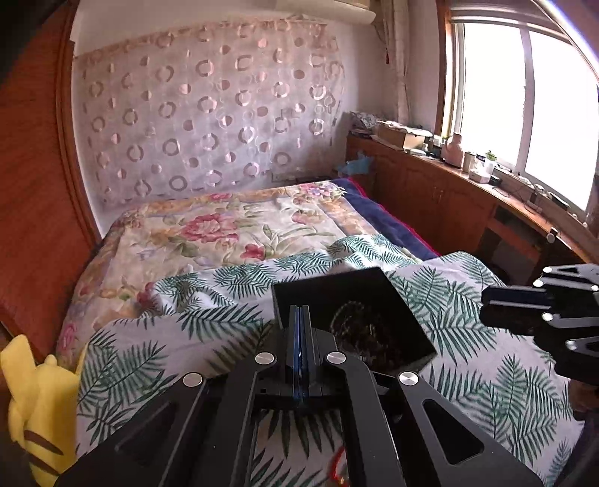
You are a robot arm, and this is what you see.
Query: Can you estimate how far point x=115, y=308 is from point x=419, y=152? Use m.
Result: They're about 1.914 m apart.
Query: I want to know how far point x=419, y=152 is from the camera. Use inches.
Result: Roughly 55.2 in.
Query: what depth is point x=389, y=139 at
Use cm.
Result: Maybe 155.9 cm.
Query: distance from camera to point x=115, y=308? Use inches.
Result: Maybe 20.1 in.
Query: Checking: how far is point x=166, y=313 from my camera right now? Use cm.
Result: 51.8 cm, roughly.
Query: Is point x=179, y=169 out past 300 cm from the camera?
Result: nope
